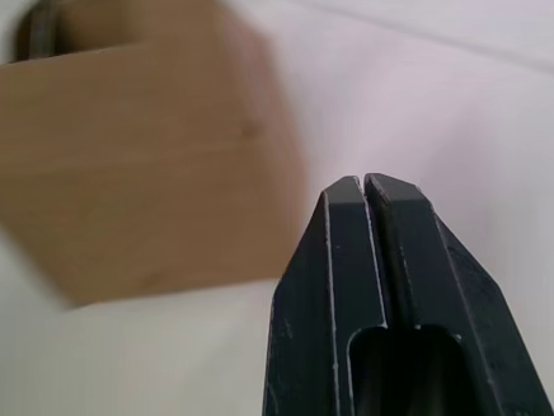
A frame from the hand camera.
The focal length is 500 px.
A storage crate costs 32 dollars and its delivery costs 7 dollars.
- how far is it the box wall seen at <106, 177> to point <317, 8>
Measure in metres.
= 0.200
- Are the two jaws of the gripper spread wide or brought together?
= Brought together
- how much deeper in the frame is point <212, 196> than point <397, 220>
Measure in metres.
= 0.093
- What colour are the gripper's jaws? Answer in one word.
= Black
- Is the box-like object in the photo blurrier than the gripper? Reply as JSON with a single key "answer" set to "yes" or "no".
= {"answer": "yes"}
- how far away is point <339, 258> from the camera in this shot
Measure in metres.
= 0.068
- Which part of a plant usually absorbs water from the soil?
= The roots
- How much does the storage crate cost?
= The storage crate costs 32 dollars.
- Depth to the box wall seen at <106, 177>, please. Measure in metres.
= 0.160
